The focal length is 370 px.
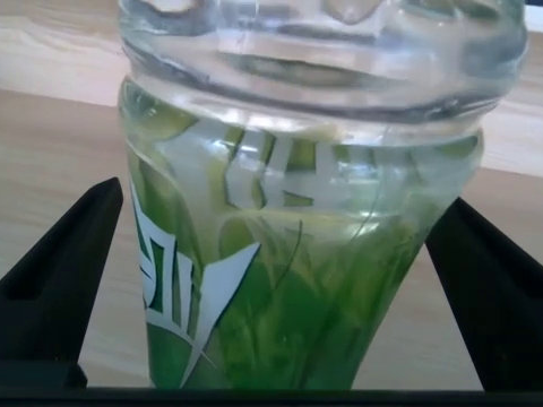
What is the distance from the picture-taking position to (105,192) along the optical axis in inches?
4.19

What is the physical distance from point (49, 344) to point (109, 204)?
45mm

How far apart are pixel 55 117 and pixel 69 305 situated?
45.7 cm

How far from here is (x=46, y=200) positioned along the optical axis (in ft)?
0.975

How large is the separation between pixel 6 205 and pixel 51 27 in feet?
1.016

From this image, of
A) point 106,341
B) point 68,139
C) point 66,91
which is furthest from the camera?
point 66,91

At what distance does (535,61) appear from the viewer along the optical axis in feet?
1.361

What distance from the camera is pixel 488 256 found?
3.65 inches

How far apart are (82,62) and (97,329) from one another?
42.2 cm

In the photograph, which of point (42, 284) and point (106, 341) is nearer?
point (42, 284)

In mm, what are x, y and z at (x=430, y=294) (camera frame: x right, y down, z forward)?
(110, 64, 269)

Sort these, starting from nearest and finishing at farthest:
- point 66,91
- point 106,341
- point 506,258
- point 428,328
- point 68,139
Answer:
point 506,258 < point 106,341 < point 428,328 < point 68,139 < point 66,91

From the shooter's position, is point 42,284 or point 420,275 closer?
point 42,284

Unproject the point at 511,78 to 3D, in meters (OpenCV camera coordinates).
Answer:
(0.258, -0.135, 0.423)

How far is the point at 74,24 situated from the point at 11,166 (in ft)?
0.780

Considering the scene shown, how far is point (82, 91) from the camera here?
507mm

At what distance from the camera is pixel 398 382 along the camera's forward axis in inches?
8.20

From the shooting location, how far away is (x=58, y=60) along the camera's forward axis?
49.1 cm

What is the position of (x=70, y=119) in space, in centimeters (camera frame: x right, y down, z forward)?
(-25.7, -10.8, 45.4)

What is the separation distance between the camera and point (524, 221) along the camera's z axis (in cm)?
37.9

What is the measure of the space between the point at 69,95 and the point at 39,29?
9.0 centimetres

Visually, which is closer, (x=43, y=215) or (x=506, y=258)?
(x=506, y=258)

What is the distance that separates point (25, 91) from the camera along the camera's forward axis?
0.517 meters
